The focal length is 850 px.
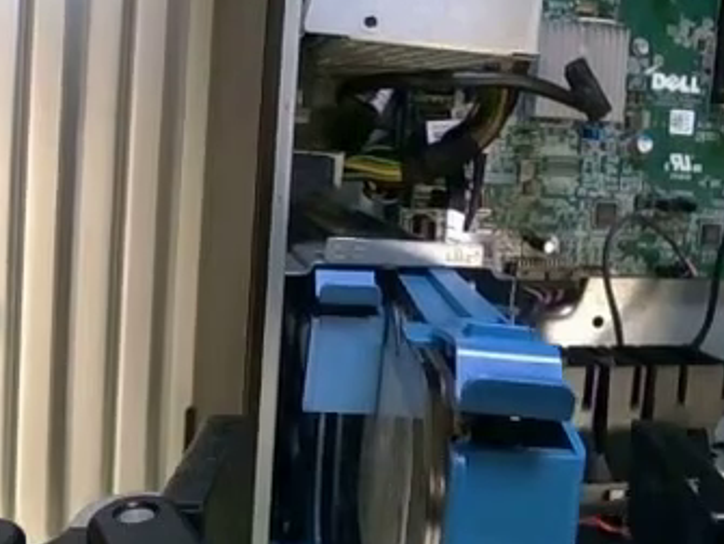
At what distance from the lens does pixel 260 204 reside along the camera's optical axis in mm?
207

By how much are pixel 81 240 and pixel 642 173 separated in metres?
0.259

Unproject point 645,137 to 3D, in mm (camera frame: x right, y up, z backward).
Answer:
(132, 63, -391)

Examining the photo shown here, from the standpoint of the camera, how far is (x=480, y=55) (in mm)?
222

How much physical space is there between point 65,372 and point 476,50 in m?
0.245

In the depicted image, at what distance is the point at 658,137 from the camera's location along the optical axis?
1.311 ft

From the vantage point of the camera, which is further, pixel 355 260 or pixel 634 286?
pixel 634 286

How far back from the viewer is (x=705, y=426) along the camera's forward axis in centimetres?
34.2

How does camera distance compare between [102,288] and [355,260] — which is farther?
[102,288]

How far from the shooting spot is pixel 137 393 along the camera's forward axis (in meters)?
0.383

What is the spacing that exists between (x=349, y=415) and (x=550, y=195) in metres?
0.178

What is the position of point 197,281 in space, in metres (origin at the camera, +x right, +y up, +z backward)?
(-0.072, -0.004, -0.379)

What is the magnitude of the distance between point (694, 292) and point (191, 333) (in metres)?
0.246

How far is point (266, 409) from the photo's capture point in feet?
0.700

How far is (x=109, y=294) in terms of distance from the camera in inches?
14.66

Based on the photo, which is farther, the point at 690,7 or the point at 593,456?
the point at 690,7

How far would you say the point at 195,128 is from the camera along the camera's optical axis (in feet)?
1.209

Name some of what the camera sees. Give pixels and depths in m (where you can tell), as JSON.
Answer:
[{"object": "ribbed bench", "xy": [7, 104], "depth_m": 0.348}, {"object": "disk", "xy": [426, 452]}]
